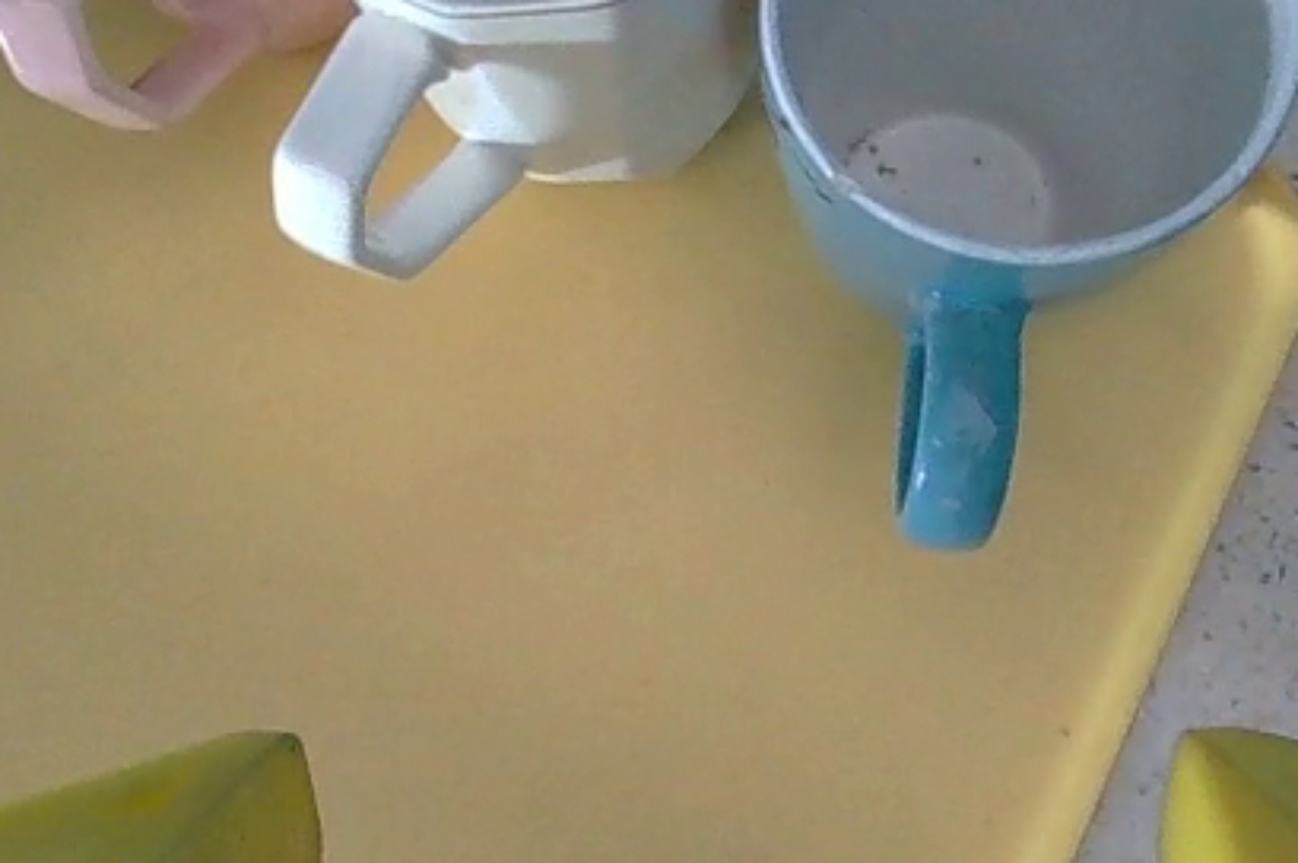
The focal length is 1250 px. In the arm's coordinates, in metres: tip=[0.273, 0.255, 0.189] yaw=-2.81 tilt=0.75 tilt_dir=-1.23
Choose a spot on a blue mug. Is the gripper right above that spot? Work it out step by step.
Blue mug: at (1036, 11)
Going straight down, the gripper lands at: (745, 738)
Gap right in the image ≈ 0.057 m
Gap up in the image ≈ 0.132 m
Image right, in the arm's axes = (cos(yaw), sin(yaw)) = (cos(-2.81), sin(-2.81)) = (-0.946, -0.326)
Image up, in the arm's axes = (-sin(yaw), cos(yaw)) = (0.326, -0.946)
Move = gap right · image right + gap up · image up = 0.057 · (-0.946, -0.326) + 0.132 · (0.326, -0.946) = (-0.011, -0.143) m
New position = tip + move = (0.273, 0.255) + (-0.011, -0.143) = (0.262, 0.112) m
Length of the move = √((-0.011)² + (-0.143)²) = 0.143 m
Lined up (within 0.02 m)? 0.143 ≥ 0.02, so no
